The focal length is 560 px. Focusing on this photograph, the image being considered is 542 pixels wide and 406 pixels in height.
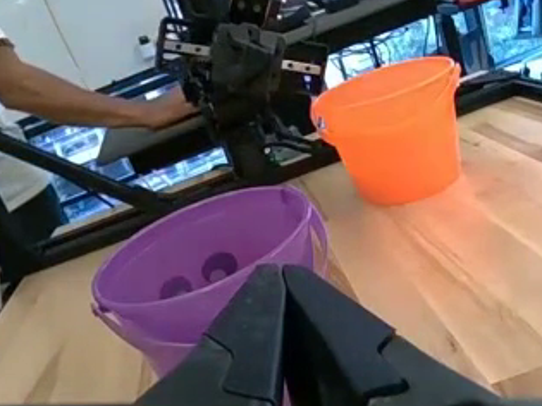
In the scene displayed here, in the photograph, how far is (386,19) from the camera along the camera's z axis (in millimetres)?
1095

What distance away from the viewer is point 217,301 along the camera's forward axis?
0.28 m

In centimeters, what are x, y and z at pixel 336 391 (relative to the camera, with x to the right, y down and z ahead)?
(0.8, 2.3, 7.1)

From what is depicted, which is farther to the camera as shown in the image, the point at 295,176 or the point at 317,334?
the point at 295,176

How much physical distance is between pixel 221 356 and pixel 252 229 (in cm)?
33.5

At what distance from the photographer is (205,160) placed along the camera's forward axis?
103.4 cm

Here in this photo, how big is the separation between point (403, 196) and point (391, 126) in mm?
79

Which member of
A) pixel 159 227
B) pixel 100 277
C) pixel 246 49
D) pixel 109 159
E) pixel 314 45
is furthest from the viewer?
pixel 109 159

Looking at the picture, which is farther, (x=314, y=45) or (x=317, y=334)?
(x=314, y=45)

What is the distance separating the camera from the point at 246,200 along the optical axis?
39.8 centimetres

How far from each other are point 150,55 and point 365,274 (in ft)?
9.92

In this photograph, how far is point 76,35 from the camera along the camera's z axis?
315.7 centimetres

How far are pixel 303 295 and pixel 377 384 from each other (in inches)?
1.13

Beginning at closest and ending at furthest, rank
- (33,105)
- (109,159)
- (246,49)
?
(246,49) → (33,105) → (109,159)

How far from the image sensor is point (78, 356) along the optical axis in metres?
0.51

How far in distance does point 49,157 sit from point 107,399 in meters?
0.40

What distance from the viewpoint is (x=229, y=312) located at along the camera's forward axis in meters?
0.08

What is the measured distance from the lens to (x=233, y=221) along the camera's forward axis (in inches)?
16.02

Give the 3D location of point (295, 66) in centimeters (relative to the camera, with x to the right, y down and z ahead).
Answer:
(2.5, -14.7, 60.5)

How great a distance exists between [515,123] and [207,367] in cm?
68.7

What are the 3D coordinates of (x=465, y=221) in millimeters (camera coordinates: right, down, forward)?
(170, 16, 505)

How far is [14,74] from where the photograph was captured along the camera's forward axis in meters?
0.89
